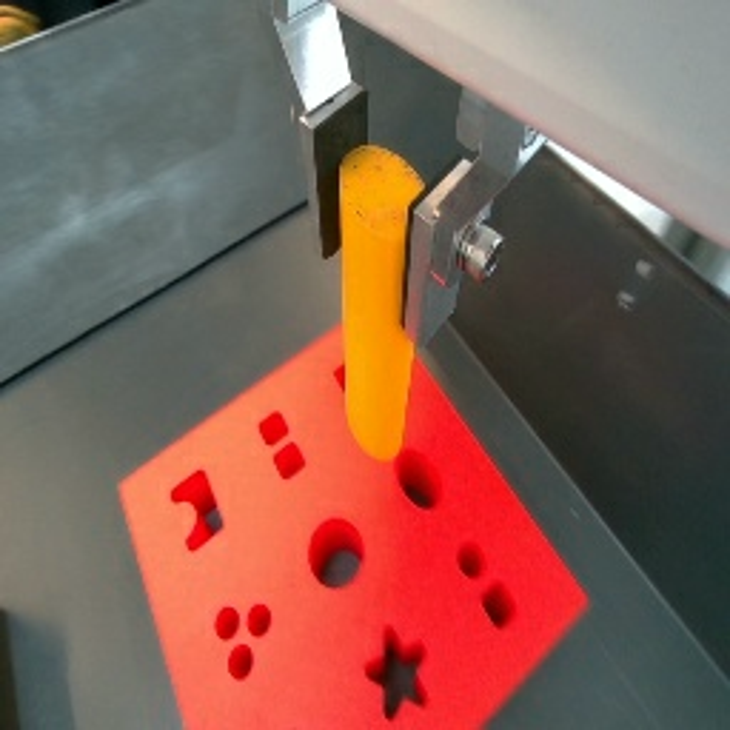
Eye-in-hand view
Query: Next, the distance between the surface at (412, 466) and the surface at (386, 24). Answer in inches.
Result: 10.7
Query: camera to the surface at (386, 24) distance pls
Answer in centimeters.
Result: 8.5
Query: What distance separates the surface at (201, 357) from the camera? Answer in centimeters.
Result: 43.0
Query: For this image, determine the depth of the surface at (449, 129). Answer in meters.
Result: 0.383
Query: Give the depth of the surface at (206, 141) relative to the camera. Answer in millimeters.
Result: 478
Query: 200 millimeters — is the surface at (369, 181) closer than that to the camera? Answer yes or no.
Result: Yes
